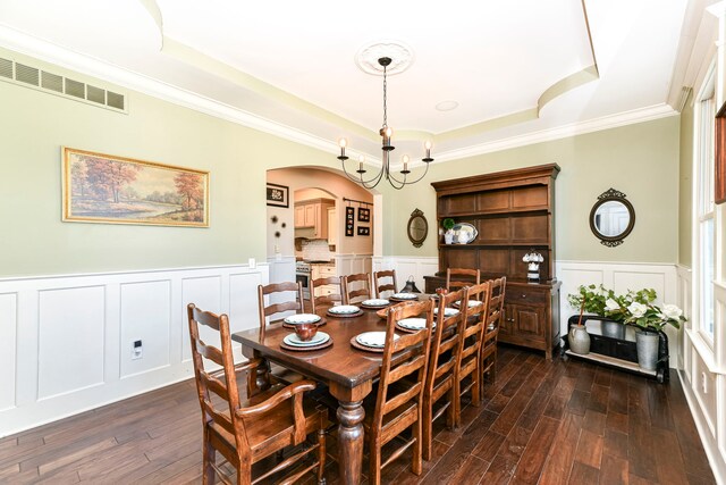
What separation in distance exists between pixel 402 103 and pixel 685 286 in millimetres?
3162

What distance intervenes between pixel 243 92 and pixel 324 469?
3.10 m

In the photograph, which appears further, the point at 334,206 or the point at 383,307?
the point at 334,206

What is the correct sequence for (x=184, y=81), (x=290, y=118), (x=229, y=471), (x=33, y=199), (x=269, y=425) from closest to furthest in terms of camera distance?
1. (x=269, y=425)
2. (x=229, y=471)
3. (x=33, y=199)
4. (x=184, y=81)
5. (x=290, y=118)

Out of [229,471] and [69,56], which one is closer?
[229,471]

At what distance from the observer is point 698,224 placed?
8.03ft

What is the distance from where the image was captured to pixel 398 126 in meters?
4.17

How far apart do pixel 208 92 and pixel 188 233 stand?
1.34m

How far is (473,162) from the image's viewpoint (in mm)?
4582

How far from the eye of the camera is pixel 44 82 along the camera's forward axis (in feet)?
7.48

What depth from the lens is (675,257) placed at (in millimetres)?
3170

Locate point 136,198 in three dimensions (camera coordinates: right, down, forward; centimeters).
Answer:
(-193, -38, 270)

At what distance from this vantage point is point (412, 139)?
4305 mm

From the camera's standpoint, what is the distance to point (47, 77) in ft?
7.52

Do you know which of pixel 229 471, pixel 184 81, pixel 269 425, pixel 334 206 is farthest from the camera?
pixel 334 206

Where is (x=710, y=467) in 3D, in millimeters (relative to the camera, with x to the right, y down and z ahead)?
(1976, 1276, 1802)

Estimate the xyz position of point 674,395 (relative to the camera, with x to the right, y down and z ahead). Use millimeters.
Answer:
(2582, 1270, 2629)

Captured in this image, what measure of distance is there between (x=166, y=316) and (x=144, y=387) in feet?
2.01

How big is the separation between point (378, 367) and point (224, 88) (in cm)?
279

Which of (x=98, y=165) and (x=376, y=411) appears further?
(x=98, y=165)

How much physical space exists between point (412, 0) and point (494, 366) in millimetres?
2927

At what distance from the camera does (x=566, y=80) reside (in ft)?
9.65

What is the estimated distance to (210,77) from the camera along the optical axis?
2.73m
